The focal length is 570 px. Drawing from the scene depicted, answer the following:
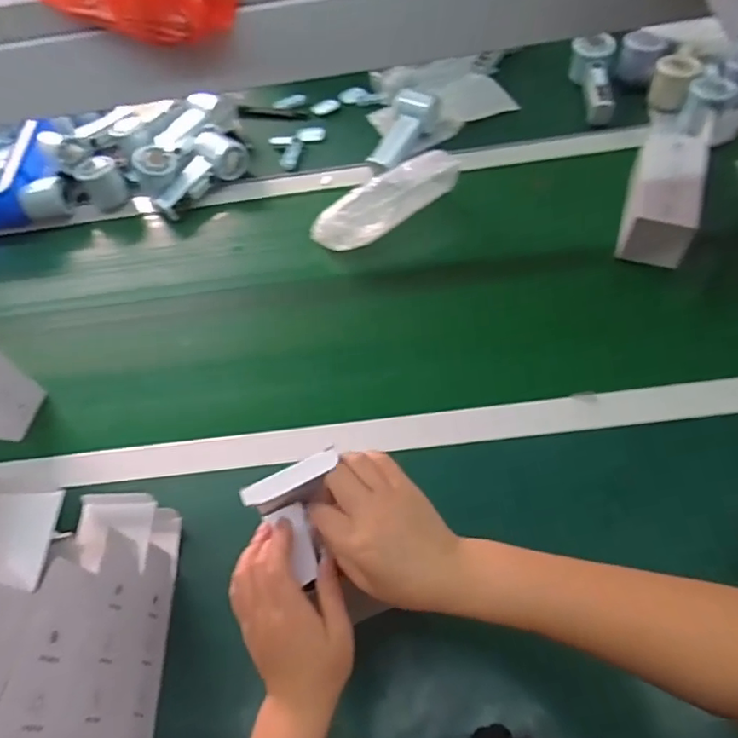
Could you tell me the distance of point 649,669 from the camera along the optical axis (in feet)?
1.045

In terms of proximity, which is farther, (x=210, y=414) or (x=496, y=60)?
(x=496, y=60)

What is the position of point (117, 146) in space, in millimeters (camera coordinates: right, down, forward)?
(-405, -359, 920)

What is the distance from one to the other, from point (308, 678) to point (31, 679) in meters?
0.178

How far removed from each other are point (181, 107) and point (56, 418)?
1.814 ft

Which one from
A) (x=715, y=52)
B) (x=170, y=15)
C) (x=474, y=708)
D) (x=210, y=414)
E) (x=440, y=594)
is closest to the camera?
(x=170, y=15)

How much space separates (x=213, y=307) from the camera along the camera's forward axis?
758 mm

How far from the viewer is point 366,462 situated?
0.382 meters

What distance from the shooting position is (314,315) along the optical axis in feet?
2.687

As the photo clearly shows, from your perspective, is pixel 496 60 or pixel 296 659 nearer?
pixel 296 659

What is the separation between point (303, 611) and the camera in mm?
381

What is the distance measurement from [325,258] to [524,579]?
57.5 centimetres

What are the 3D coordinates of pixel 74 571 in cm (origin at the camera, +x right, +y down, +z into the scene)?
(-21.5, 14.8, 41.7)

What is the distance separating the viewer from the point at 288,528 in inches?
16.25

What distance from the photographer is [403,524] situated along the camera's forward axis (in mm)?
369

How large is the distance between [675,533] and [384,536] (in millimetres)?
402

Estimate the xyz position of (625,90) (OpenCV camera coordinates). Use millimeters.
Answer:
(390, -422, 867)

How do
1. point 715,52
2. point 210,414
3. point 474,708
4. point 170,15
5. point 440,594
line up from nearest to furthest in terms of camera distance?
point 170,15 → point 440,594 → point 474,708 → point 210,414 → point 715,52

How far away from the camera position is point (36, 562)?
0.384 meters

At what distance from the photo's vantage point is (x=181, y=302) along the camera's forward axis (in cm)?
76.1

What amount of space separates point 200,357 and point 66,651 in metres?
0.415

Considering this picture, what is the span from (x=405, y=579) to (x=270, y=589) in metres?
0.090

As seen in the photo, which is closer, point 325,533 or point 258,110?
point 325,533
